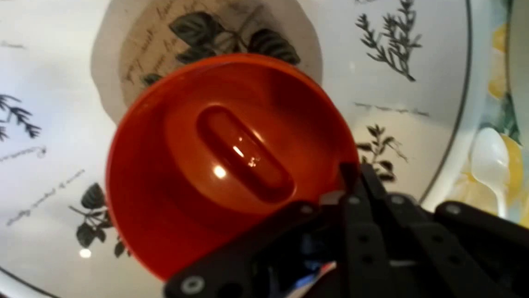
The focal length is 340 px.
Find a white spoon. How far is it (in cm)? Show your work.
Position in the image: (489, 168)
Edge pixels: (471, 173), (507, 173)
Apparent size = 507 - 471 = 36 px
Actual size ≈ 2.9 cm
Depth = focal length * actual size / apparent size = 340 * 2.9 / 36 = 27.4 cm
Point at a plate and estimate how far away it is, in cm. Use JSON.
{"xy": [403, 80], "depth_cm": 21.5}
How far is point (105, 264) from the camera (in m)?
0.236
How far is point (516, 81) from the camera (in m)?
0.239
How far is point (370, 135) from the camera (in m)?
0.237
